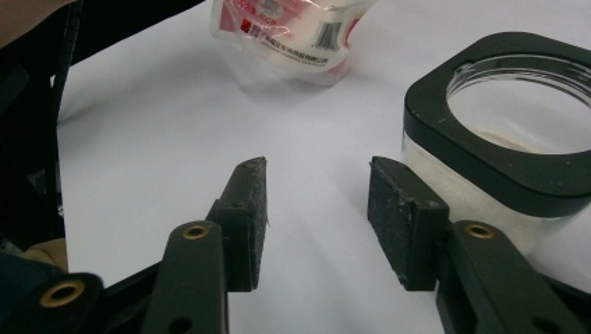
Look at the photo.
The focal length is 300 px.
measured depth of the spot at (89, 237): 23.3cm
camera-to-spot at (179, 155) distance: 26.3cm
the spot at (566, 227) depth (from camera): 15.9cm
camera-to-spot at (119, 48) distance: 42.1cm
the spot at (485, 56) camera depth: 13.3cm
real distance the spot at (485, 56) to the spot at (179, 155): 23.0cm
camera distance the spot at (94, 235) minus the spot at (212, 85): -8.0cm
